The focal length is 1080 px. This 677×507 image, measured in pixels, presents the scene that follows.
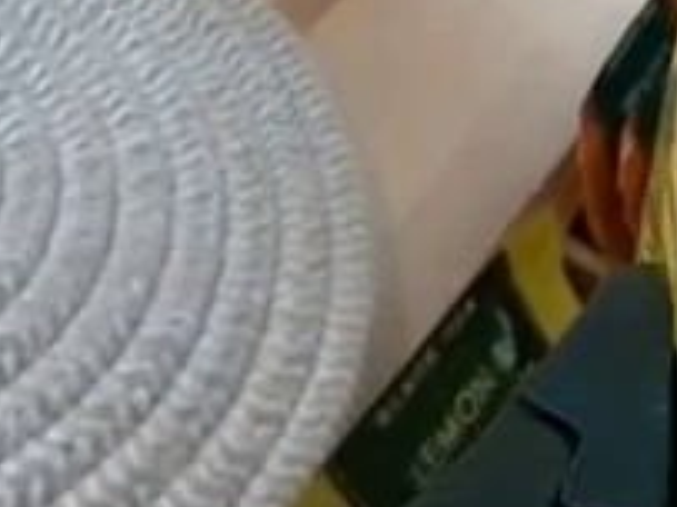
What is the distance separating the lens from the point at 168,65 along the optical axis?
0.229 m

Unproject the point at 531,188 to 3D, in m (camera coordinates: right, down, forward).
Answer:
(0.043, -0.014, 0.242)

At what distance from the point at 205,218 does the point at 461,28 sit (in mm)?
93

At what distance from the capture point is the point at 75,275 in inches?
7.75

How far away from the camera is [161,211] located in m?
0.209

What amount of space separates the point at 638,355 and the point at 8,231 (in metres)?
0.140

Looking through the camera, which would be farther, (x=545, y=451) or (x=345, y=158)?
(x=345, y=158)

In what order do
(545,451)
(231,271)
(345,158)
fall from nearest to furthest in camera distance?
(545,451), (231,271), (345,158)

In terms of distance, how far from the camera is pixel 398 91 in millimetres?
250

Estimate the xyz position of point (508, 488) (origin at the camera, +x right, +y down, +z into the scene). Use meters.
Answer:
(0.010, 0.014, 0.064)

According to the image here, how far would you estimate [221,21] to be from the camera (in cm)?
24.0

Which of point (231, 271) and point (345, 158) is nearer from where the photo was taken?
point (231, 271)

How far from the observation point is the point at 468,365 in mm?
161

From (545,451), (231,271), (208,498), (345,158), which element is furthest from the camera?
(345,158)

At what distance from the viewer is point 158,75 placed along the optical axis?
22.7cm

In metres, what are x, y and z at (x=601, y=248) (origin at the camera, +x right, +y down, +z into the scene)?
(0.041, 0.000, 0.165)

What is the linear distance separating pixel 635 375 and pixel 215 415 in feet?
0.390

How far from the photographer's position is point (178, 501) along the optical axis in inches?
7.05

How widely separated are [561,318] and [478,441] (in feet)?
0.296

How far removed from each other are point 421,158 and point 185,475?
0.293ft

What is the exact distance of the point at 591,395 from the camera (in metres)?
0.075

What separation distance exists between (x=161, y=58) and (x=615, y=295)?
0.507 feet
